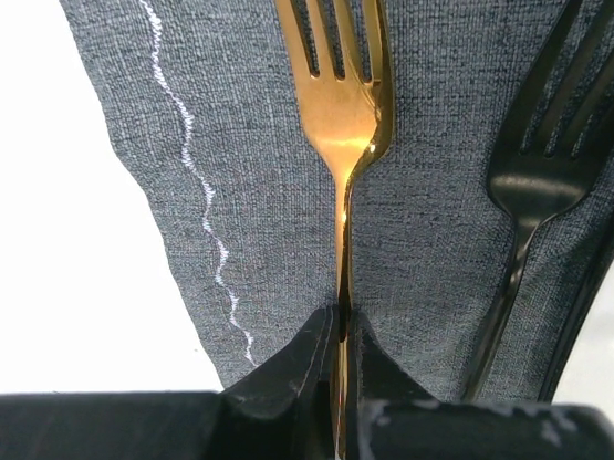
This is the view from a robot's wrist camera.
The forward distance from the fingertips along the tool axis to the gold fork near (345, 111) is 1.1 centimetres.
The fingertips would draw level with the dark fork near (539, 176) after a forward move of 0.6 centimetres.
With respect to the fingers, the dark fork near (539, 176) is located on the right.
